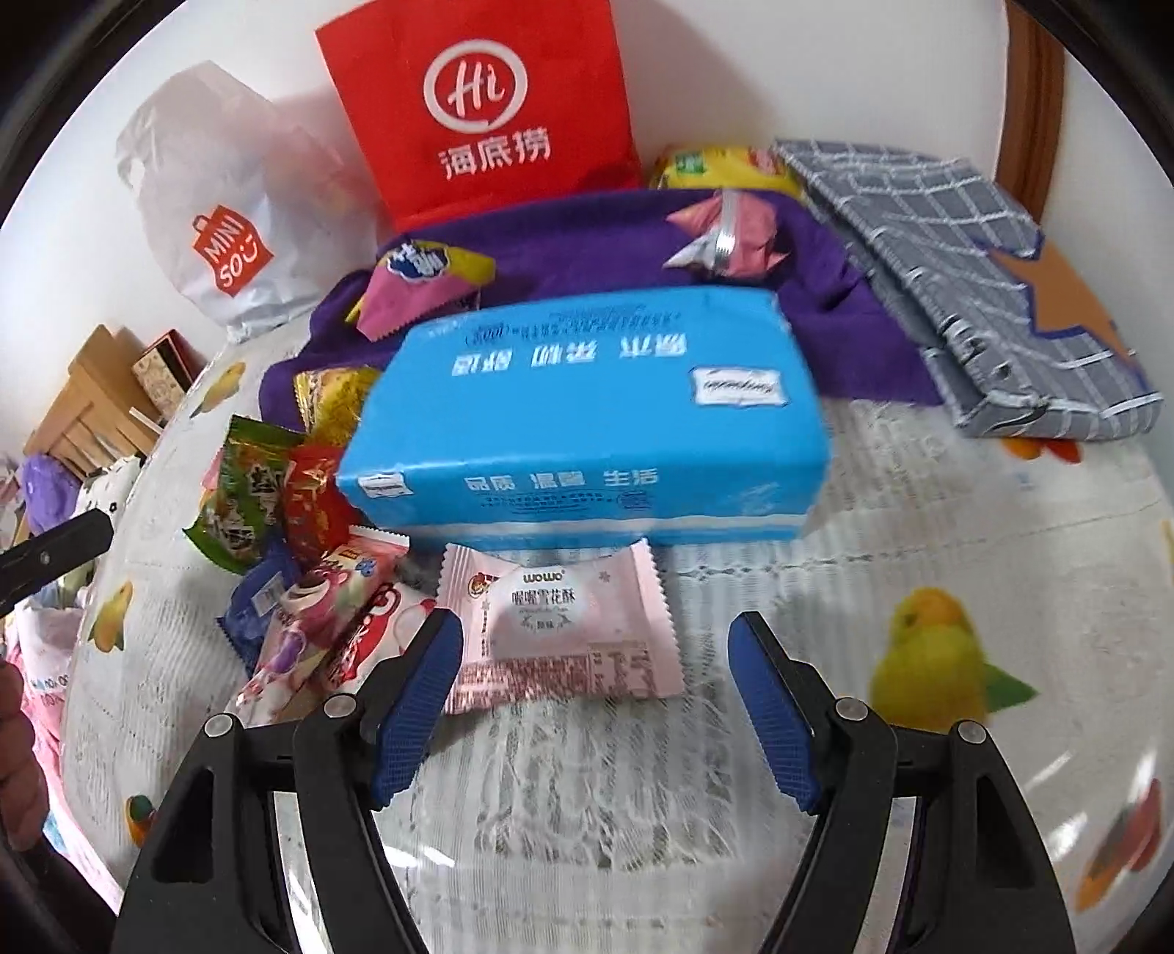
Operator: With sorted(objs, key=lambda o: o.x), would the pink packet seen at (328, 597) appear after or before a detection at the image's centre column? Answer in JSON.
Robot: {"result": "before"}
Operator: Compared with the right side of the image, does the left side show more or less of the pink packet seen at (328, 597)? Answer in JSON.
Robot: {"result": "more"}
